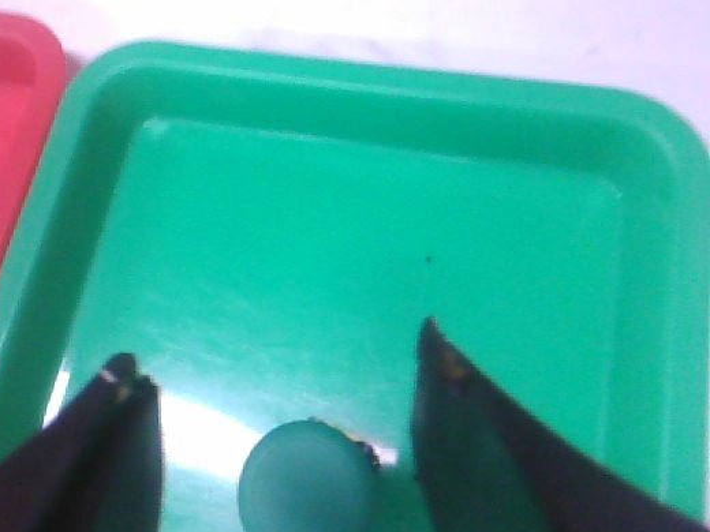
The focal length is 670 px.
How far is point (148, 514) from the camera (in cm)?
12.4
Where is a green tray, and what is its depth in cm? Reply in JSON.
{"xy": [250, 221], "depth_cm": 29.6}
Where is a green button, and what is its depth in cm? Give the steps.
Pixel: (307, 480)
Edge pixels: (239, 488), (373, 488)
Size in the image = 373 - 239 = 134 px
Actual size: about 3.8 cm
Depth = focal length * actual size / size in the image = 670 * 3.8 / 134 = 19.0 cm
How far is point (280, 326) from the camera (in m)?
0.277
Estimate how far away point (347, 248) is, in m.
0.285
